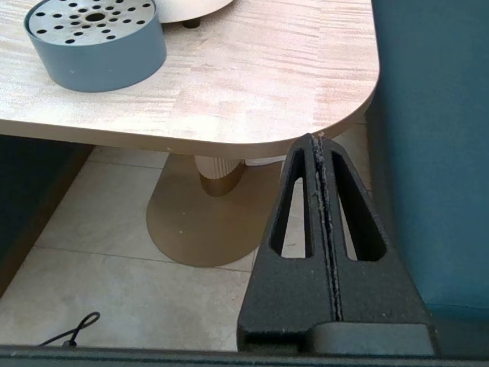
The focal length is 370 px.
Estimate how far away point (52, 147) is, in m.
1.039
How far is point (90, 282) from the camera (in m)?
0.983
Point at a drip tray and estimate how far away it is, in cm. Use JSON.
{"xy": [98, 37], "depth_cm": 33.0}
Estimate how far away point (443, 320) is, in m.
0.580
